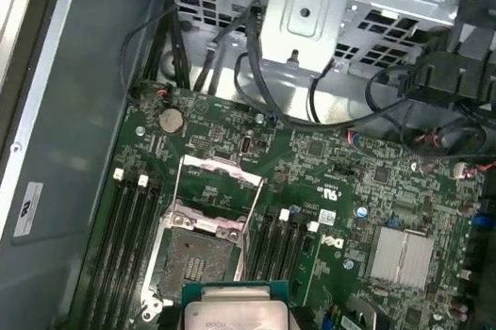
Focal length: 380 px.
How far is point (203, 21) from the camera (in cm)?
32.3
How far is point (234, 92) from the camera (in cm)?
33.0
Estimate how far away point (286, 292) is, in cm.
16.3
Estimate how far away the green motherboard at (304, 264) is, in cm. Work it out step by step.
Actual span ≈ 29.8 cm
Opposite edges: (98, 211), (450, 302)
Span in the image = √((450 - 98)² + (302 - 211)²) = 364 px
Distance = focal length × actual span / span in the image = 380 × 29.8 / 364 = 31.1 cm
